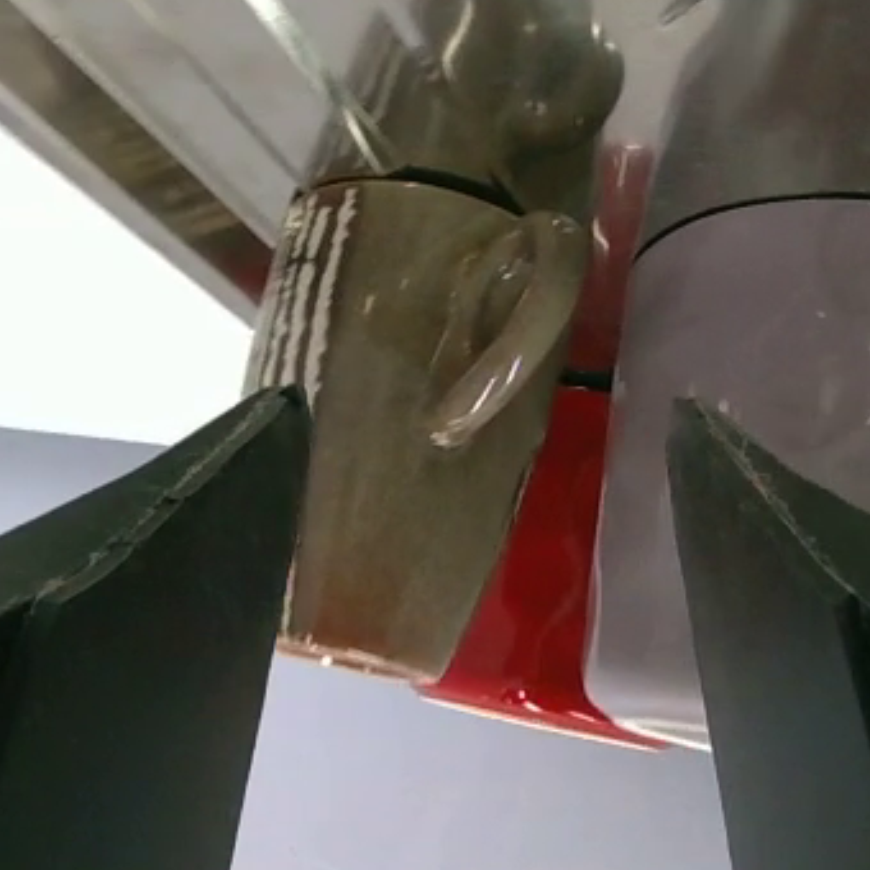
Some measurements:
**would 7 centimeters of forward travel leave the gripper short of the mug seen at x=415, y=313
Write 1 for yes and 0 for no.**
0

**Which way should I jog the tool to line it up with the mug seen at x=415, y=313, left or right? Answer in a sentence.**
Horizontally, the mug seen at x=415, y=313 is offset from the gripper to the left.

